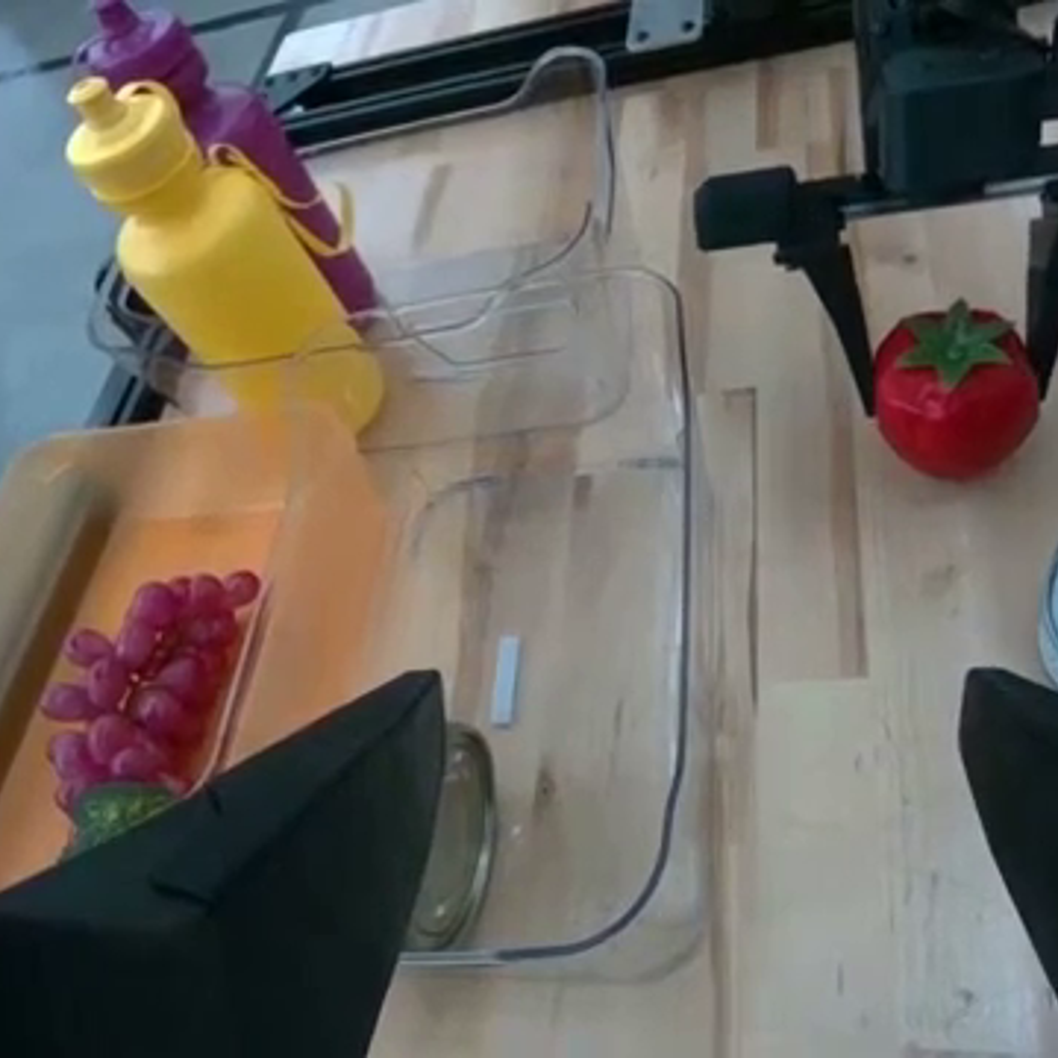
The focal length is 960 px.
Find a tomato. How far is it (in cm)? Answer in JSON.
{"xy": [956, 383], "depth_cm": 35.7}
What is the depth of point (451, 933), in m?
0.340
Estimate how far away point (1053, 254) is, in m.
0.347
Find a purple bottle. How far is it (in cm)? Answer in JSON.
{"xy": [139, 48], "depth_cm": 42.2}
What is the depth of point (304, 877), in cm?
7.0
